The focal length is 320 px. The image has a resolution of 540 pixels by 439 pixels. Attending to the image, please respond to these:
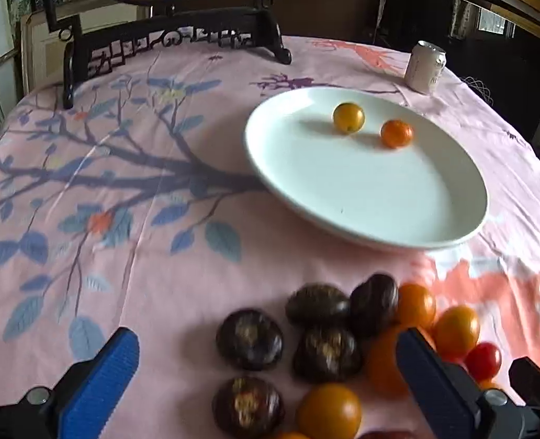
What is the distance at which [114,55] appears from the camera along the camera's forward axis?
1.480ft

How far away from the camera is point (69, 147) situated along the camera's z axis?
33.2 centimetres

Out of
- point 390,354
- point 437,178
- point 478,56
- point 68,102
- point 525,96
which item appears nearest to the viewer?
point 390,354

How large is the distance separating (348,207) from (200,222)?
0.422ft

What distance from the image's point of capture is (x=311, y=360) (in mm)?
175

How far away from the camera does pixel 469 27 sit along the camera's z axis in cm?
194.3

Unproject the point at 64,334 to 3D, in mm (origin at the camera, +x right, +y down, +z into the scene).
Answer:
(-145, 79, 182)

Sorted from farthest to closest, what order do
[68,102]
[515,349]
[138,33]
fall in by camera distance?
[138,33] → [68,102] → [515,349]

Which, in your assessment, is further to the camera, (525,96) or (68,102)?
(525,96)

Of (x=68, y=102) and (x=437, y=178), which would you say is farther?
(x=68, y=102)

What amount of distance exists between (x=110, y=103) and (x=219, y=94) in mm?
160

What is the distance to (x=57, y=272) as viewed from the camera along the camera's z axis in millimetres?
215

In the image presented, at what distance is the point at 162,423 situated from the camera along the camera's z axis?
155mm

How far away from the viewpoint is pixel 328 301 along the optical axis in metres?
0.190

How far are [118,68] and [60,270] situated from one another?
0.421 metres

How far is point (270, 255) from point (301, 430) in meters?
0.133

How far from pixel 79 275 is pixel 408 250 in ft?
0.824

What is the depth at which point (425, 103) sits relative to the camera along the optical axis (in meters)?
0.469

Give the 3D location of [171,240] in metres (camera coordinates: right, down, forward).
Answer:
(-0.078, 0.016, 0.247)

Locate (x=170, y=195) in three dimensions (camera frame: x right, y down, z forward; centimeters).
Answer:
(-9.0, -2.2, 28.1)

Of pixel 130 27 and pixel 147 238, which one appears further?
pixel 130 27

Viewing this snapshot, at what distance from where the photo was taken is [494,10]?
90.0 centimetres

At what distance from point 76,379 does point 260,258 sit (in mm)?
179
